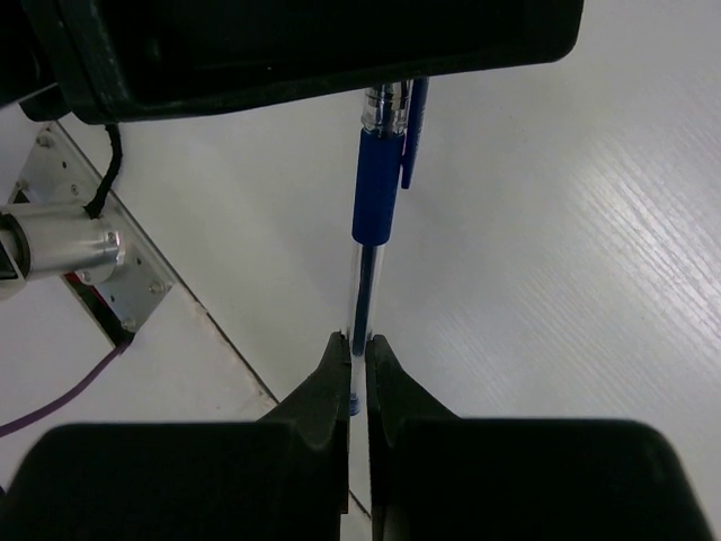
For the spot at (174, 404) and the spot at (474, 358), which is farther from the camera?

the spot at (174, 404)

Compare the depth of the spot at (685, 459) and the spot at (58, 280). Which is farther?

the spot at (58, 280)

Range to the spot at (215, 127)? [inches]

13.8 in

how far the spot at (685, 459) from the spot at (186, 364)
[inches]

15.8 in

Which one's nearer, the spot at (509, 317) or the spot at (186, 364)?

the spot at (509, 317)

